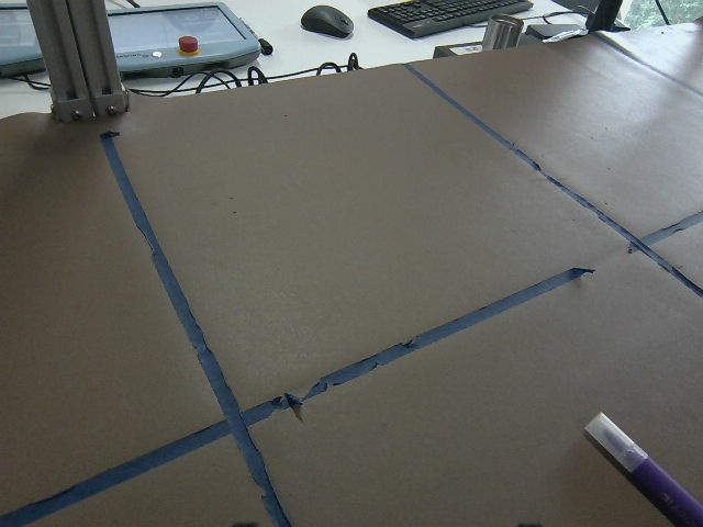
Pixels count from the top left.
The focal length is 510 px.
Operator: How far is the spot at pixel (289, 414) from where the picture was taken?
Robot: Depth: 31.8 cm.
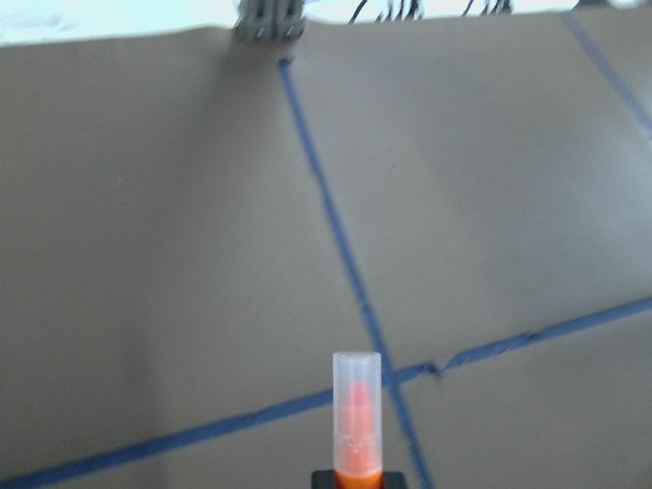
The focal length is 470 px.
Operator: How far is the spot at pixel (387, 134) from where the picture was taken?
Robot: Depth: 43.8 cm.
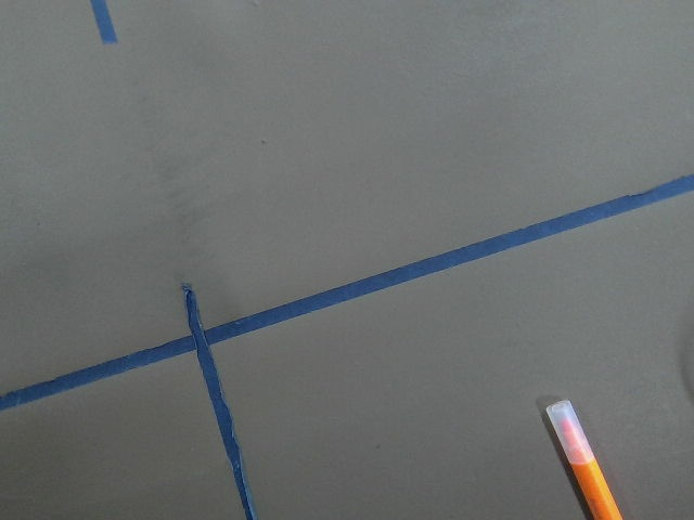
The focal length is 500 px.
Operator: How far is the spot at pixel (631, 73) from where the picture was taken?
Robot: Depth: 33.0 cm.
